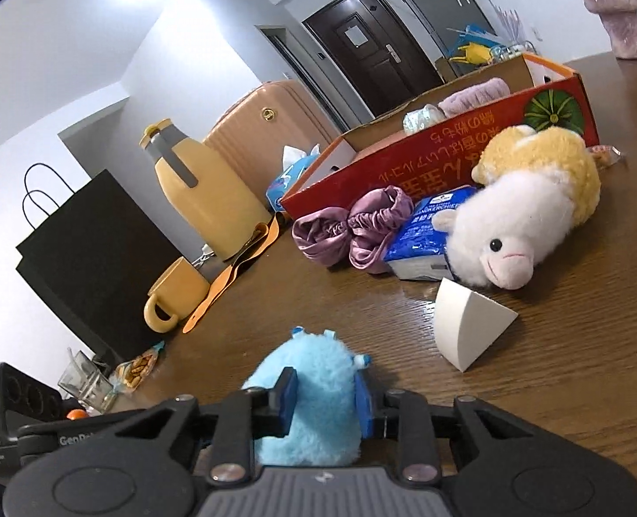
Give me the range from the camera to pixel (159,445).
5.7 centimetres.

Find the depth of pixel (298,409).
12.1 centimetres.

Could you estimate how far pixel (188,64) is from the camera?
258.9 centimetres.

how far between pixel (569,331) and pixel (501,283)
4.3 centimetres.

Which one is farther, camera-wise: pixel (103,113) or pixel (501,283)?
Pixel (103,113).

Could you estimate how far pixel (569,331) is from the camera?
11.8 centimetres.

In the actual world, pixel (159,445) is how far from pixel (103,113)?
399.0 centimetres.

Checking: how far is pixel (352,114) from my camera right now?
397.6 centimetres.

